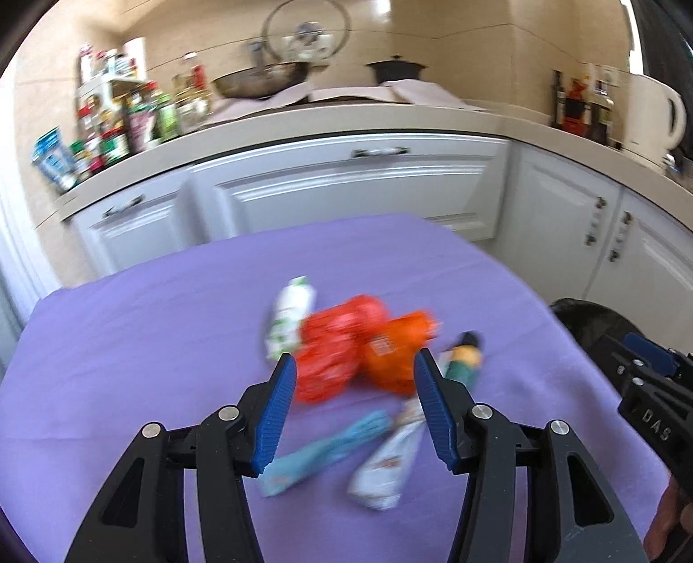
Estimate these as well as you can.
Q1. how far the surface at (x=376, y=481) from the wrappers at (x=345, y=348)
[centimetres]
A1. Around 8.5 cm, point to point.

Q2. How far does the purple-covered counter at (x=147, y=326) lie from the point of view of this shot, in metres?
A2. Looks like 0.246 m.

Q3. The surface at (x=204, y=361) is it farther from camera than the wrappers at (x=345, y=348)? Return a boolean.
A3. true

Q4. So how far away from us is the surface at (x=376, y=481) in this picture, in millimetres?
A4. Somewhere near 117 mm.

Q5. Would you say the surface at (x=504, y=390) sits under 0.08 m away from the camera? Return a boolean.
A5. false

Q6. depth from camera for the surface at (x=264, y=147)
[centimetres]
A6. 49.7 cm.

